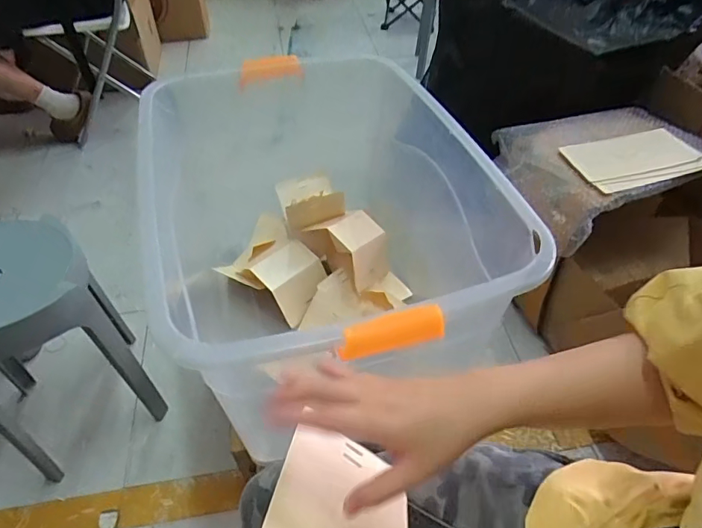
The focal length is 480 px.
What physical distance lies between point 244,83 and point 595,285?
90.9cm

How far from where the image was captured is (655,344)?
1.166 feet

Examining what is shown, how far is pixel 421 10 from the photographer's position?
2.292 metres

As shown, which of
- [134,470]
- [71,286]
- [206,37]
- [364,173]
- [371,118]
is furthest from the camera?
[206,37]

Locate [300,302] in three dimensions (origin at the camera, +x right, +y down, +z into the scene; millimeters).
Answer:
(-101, 77, 953)

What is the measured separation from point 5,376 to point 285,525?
100.1cm

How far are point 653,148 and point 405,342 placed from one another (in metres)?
0.852

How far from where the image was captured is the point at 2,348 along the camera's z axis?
0.744 m

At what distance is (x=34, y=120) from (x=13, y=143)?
13.1cm

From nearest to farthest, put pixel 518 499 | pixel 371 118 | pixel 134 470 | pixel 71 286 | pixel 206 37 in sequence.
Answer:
pixel 518 499, pixel 71 286, pixel 134 470, pixel 371 118, pixel 206 37

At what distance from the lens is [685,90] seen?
1107 mm

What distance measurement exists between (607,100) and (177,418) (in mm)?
1266

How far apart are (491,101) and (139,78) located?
137.9cm

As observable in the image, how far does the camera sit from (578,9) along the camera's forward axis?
1161mm

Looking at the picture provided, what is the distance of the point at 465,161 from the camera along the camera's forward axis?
0.762m

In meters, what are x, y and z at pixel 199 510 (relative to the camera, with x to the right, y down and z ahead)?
(-0.294, 0.478, 0.938)

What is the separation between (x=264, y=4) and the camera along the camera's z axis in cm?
221.1

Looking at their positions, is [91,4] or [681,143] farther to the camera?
[91,4]

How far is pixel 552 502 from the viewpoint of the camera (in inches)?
17.01

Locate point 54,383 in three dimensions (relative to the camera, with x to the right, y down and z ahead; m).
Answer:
(-0.687, 0.276, 1.114)

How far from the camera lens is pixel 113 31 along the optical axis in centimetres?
150.3

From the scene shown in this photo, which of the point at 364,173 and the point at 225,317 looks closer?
the point at 225,317

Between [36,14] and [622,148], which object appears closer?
[622,148]
